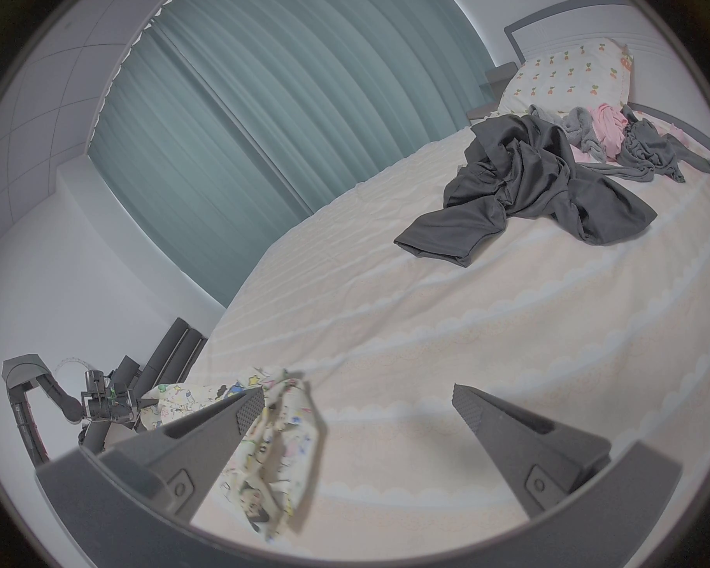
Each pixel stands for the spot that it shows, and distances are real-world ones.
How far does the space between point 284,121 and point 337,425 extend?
1.560 m

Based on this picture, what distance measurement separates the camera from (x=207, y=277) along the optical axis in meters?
1.910

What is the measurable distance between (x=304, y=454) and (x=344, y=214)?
0.751m

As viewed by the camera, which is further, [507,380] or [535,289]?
[535,289]

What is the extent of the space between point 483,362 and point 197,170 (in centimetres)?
200.5

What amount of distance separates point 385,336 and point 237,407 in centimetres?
18.8

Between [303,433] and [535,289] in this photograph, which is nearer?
[535,289]

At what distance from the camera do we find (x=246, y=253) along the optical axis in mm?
1737

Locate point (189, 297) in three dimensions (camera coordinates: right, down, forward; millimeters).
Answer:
(-1840, 137, 1831)

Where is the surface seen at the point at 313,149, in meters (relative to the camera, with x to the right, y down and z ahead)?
(-0.273, -0.899, 1.185)

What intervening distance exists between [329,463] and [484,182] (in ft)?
1.365

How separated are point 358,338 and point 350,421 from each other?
4.21 inches

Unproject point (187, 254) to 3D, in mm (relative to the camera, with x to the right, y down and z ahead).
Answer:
(-1755, -321, 1720)

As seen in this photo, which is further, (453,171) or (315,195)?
(315,195)

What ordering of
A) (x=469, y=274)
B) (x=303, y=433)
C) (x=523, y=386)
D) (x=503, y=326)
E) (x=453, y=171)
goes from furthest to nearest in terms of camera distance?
(x=453, y=171)
(x=469, y=274)
(x=303, y=433)
(x=503, y=326)
(x=523, y=386)

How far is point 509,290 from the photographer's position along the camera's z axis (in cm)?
17.8

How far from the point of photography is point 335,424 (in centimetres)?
18.8

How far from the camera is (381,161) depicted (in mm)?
1221

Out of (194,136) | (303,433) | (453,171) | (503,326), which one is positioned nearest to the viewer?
(503,326)

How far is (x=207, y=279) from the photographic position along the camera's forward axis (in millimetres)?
1929

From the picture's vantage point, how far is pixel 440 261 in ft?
0.883

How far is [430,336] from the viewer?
200mm

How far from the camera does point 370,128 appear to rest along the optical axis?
109.5 cm
